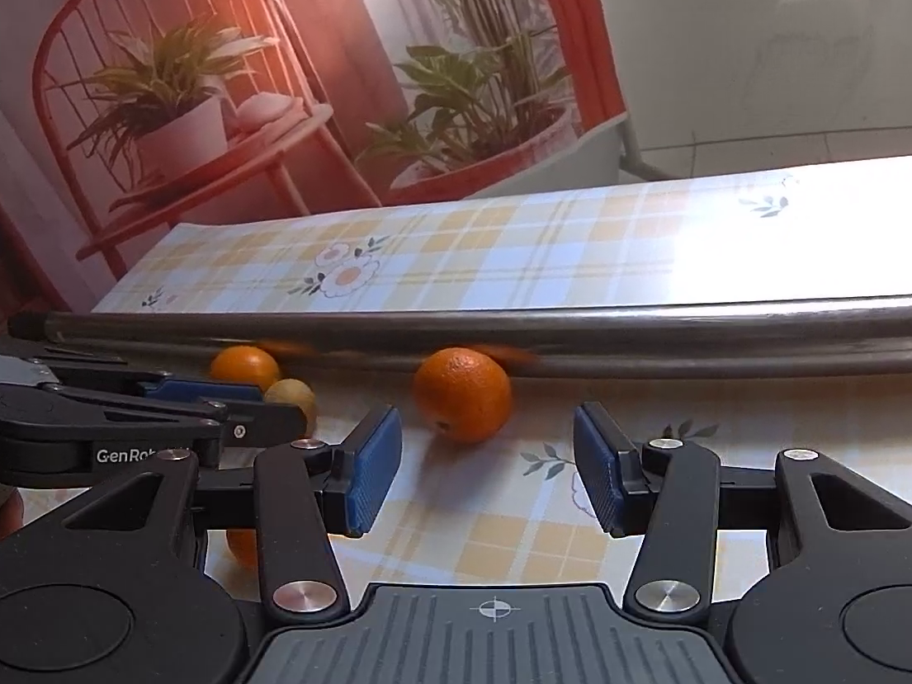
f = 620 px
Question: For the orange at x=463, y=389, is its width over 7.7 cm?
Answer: nope

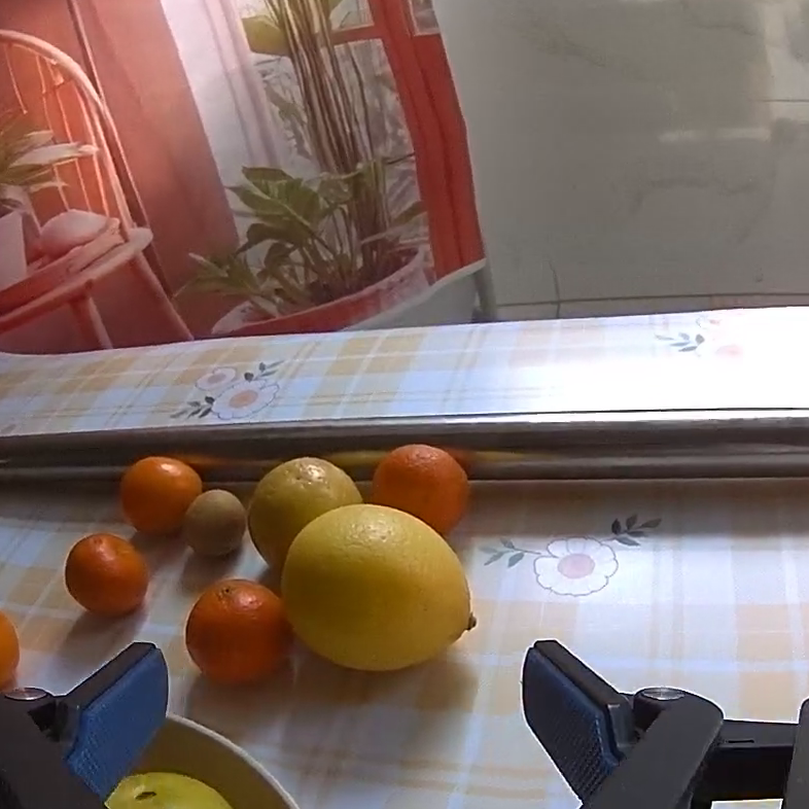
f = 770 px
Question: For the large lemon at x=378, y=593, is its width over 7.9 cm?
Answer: nope

